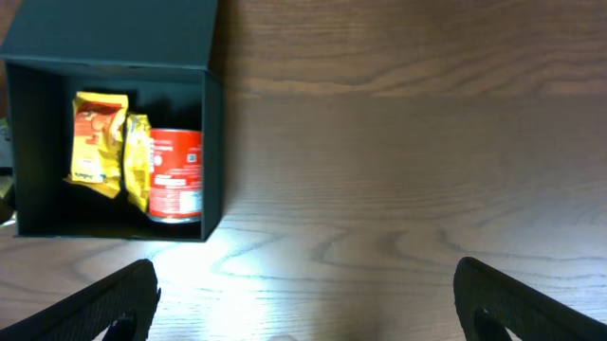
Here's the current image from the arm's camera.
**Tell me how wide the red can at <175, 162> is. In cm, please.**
5.3 cm

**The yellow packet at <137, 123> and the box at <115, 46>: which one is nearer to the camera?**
the box

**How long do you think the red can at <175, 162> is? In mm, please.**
102 mm

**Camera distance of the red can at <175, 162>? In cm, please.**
33.1 cm

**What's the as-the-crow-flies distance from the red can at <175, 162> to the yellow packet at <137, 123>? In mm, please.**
71 mm

